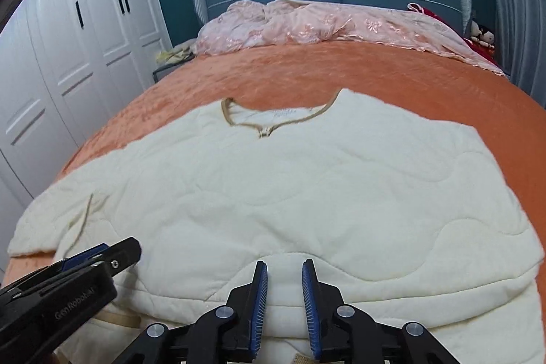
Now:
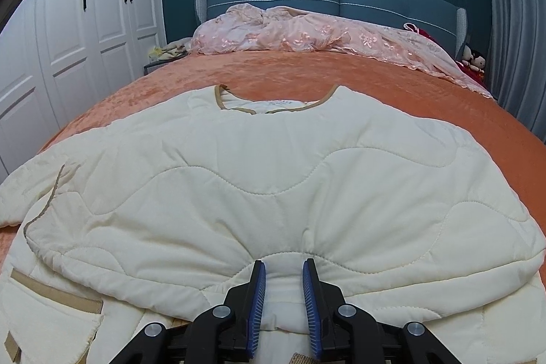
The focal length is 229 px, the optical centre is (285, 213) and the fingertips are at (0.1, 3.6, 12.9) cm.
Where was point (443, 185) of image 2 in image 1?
[440, 200]
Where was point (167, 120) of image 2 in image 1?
[180, 141]
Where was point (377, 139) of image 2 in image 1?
[377, 151]
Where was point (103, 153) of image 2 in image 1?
[128, 182]
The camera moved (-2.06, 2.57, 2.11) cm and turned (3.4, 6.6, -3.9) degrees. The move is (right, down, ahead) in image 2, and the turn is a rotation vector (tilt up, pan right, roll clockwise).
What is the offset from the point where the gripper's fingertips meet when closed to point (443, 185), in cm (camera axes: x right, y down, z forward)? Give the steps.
In image 1: (440, 200)
Lens distortion: too large to triangulate
Depth by eye ≈ 12.1 cm
Right of the camera ≈ 10.2 cm
Down from the camera ≈ -1.8 cm
From the fingertips = (right, down, depth) − fingertips = (10.2, -1.8, 12.1) − (0.1, 3.6, 12.9) = (10.1, -5.4, -0.8) cm
If I closed now, would that point be between the fingertips? no
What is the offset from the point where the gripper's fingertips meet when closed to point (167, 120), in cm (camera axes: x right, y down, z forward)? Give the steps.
In image 1: (180, 141)
Lens distortion: too large to triangulate
Depth by eye ≈ 21.9 cm
Right of the camera ≈ -13.4 cm
Down from the camera ≈ -10.5 cm
From the fingertips = (right, down, depth) − fingertips = (-13.4, -10.5, 21.9) − (0.1, 3.6, 12.9) = (-13.5, -14.1, 9.0) cm
If I closed now, would that point be between the fingertips? no
